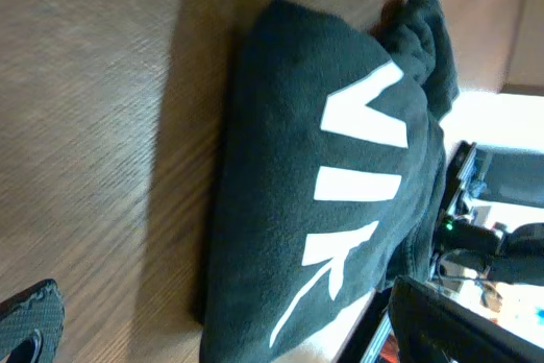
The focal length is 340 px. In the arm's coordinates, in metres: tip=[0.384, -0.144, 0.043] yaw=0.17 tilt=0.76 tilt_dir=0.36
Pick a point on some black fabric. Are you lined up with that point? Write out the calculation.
Black fabric: pixel (306, 55)
Spot straight below the gripper: (128, 226)
Gap right in the image ≈ 0.062 m
Gap up in the image ≈ 0.065 m
Image right, in the arm's axes = (cos(yaw), sin(yaw)) = (cos(0.17), sin(0.17)) = (0.986, 0.169)
Image up, in the arm's axes = (-sin(yaw), cos(yaw)) = (-0.169, 0.986)
Move = gap right × image right + gap up × image up = 0.062 × (0.986, 0.169) + 0.065 × (-0.169, 0.986) = (0.050, 0.075) m
Target = tip + move = (0.384, -0.144) + (0.050, 0.075) = (0.434, -0.069) m
Distance to move = √(0.050² + 0.075²) = 0.090 m
Lined up (within 0.02 m)? 0.090 ≥ 0.02, so no
